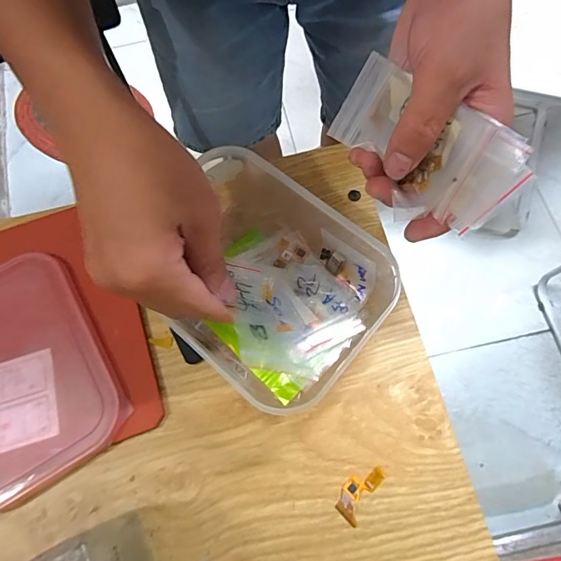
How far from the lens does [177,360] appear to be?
332 millimetres

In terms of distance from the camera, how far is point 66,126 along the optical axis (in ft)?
0.72

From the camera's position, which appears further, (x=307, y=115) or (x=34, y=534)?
(x=307, y=115)

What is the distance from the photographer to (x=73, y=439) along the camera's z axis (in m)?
0.30

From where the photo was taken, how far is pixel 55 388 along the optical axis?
0.32 m

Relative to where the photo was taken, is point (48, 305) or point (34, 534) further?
point (48, 305)

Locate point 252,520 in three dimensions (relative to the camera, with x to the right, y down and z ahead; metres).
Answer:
(-0.019, 0.159, 0.291)

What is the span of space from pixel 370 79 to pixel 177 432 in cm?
27.1

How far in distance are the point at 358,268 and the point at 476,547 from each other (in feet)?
0.64

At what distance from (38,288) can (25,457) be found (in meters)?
0.12

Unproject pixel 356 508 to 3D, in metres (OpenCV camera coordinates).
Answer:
(0.050, 0.150, 0.290)

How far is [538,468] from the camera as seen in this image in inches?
35.86

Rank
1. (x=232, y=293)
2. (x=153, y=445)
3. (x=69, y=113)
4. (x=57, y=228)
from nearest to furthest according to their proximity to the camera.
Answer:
(x=69, y=113) < (x=232, y=293) < (x=153, y=445) < (x=57, y=228)

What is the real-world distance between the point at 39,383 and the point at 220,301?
0.547 feet

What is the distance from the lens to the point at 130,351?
12.92 inches

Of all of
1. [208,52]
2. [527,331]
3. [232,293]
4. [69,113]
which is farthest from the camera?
[527,331]

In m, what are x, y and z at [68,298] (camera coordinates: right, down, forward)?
(-0.168, 0.014, 0.338)

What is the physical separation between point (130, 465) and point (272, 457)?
0.328ft

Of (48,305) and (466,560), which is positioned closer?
(466,560)

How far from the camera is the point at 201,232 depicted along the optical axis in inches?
9.40

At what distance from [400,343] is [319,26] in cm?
44.2

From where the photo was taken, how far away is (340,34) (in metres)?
0.55

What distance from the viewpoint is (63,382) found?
0.32 m
